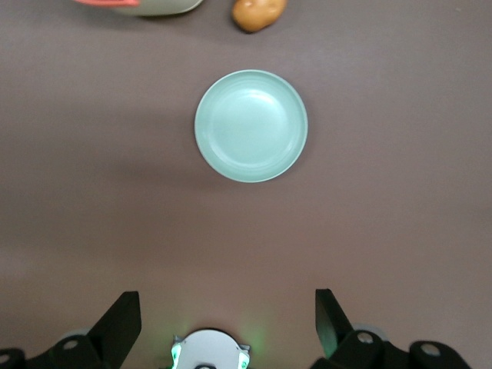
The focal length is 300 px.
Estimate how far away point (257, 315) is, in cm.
68.0
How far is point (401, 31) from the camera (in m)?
0.487
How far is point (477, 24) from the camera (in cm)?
48.2
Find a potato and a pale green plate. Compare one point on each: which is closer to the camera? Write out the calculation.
Potato: at (254, 15), depth ≈ 44.6 cm
Pale green plate: at (251, 117), depth ≈ 52.8 cm
Depths: 44.6 < 52.8
Closer to the camera: potato
